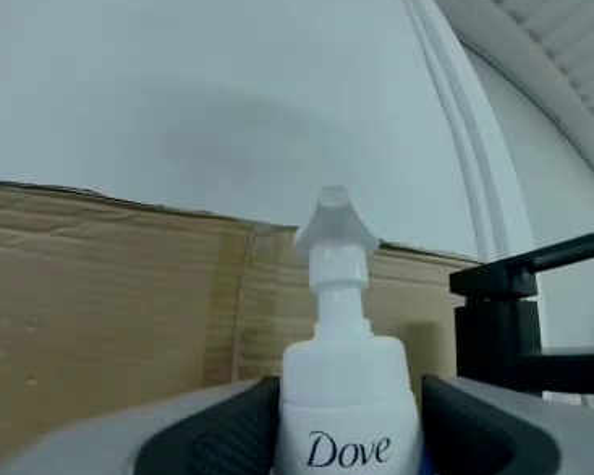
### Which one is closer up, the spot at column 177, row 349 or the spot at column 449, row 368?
spot at column 177, row 349

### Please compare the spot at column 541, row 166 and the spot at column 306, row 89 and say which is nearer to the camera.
spot at column 306, row 89

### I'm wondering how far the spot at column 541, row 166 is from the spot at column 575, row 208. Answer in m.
0.445

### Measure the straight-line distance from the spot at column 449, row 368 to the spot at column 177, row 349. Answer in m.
0.197

